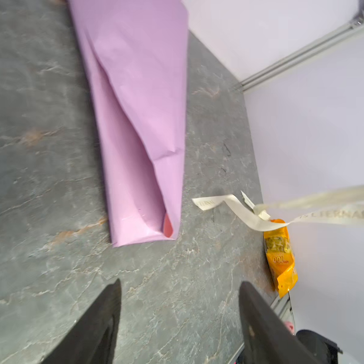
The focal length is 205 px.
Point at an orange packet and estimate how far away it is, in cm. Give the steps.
Pixel: (280, 258)
Edge pixels: (269, 265), (294, 259)
Size in pixels = √((294 - 269)² + (265 - 259)²) = 26 px
Physical size ≈ 6.8 cm
Distance = focal length · physical size / size in pixels = 205 · 6.8 / 26 = 53.6 cm
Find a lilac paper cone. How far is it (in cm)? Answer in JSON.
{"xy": [139, 110], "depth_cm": 26.7}
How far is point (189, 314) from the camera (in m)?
0.326
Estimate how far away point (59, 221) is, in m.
0.212
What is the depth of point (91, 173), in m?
0.248
